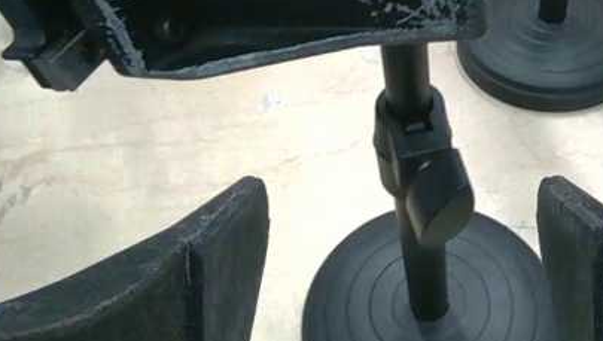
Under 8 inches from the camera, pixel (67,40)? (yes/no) Yes
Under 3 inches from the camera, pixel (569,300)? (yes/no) No
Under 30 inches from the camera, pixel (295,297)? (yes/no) Yes
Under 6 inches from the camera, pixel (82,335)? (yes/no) Yes
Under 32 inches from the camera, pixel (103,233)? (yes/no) Yes
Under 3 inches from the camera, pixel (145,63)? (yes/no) No
